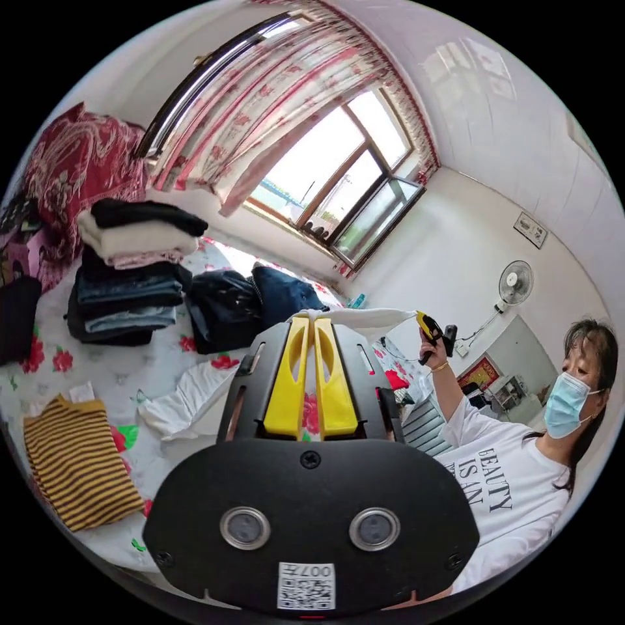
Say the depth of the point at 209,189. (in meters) Around 1.260 meters.
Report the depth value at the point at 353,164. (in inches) Roughly 76.9 inches from the viewpoint.
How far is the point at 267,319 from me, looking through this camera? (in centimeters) Estimated at 80.4 centimeters.
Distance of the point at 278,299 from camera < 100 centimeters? Yes.
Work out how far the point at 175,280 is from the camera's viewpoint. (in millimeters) Somewhere near 492 millimeters.
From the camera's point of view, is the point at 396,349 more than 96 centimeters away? Yes.
